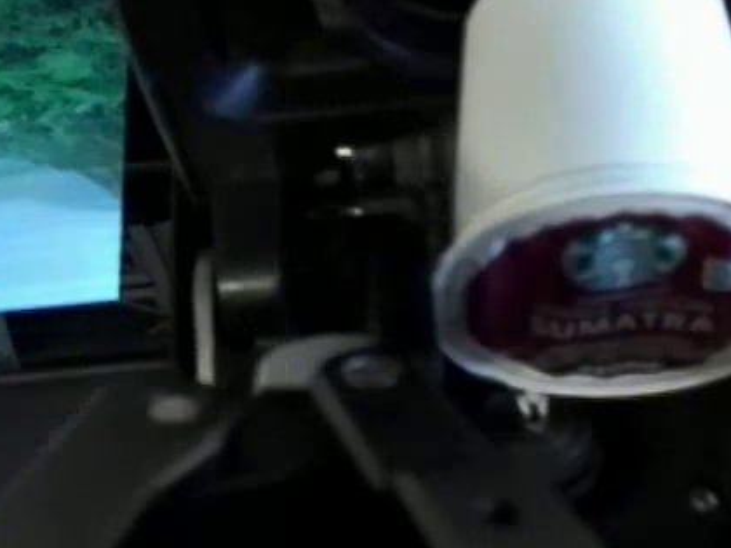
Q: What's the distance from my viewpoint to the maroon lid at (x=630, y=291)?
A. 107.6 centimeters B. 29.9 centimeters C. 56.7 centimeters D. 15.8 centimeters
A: D. 15.8 centimeters
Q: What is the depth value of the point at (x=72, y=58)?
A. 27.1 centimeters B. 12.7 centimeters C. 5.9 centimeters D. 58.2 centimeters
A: A. 27.1 centimeters
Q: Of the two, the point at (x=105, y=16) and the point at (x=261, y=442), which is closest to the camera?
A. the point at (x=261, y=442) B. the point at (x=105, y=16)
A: A. the point at (x=261, y=442)
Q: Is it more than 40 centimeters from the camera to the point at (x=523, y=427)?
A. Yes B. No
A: B. No
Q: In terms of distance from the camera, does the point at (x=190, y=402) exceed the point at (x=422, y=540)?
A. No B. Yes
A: B. Yes
